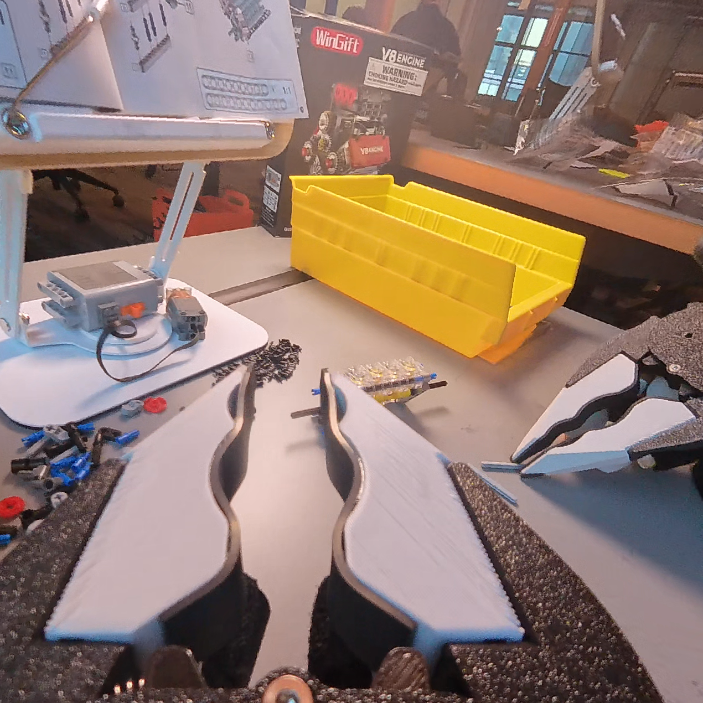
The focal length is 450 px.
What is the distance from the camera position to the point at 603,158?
2.555 feet

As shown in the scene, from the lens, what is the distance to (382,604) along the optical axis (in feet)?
0.21

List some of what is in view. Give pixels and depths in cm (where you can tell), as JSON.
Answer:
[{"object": "clear-and-yellow block assembly", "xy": [388, 378]}, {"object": "grey worktable", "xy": [650, 573], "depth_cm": 28.1}, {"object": "grey battery box", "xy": [103, 291], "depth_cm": 33.1}, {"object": "white booklet stand", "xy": [103, 349]}]

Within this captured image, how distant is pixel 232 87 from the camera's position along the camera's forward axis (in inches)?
12.95

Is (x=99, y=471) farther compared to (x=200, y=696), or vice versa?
(x=99, y=471)

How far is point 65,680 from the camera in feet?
0.15

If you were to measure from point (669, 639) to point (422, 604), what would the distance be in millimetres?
265

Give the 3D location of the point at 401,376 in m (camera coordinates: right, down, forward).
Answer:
(0.035, 0.021, 0.342)

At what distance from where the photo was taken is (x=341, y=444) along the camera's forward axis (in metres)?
0.10

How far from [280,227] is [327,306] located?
0.23 meters

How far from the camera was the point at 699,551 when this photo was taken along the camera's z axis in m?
0.31

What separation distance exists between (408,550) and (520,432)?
34.1 centimetres

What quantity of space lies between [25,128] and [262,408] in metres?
0.21

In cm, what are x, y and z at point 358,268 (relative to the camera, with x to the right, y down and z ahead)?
(0.4, -8.8, 52.7)

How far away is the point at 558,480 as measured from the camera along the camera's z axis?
34.1 cm

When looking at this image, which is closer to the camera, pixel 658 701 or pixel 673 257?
pixel 658 701

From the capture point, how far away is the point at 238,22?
0.34 m

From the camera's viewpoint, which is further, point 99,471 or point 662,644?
point 662,644
